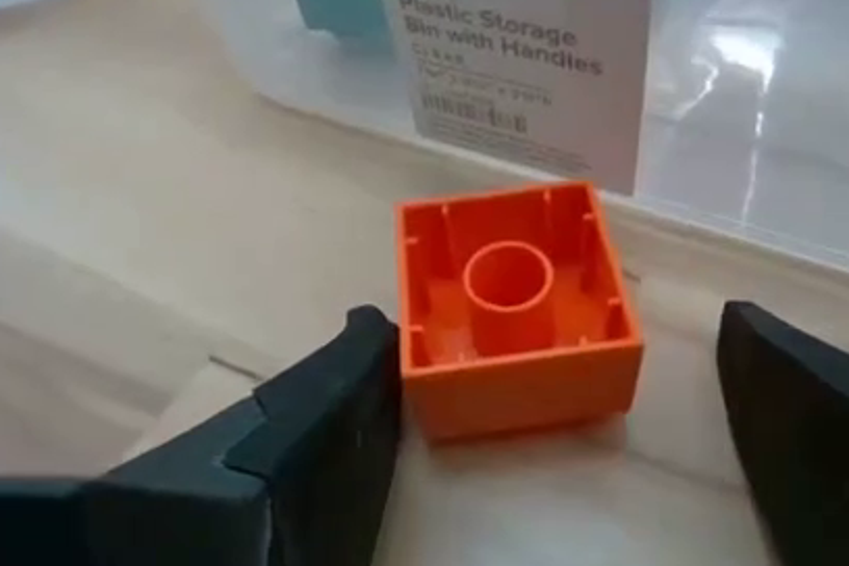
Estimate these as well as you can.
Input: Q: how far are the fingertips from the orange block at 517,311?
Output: 0.7 in, roughly.
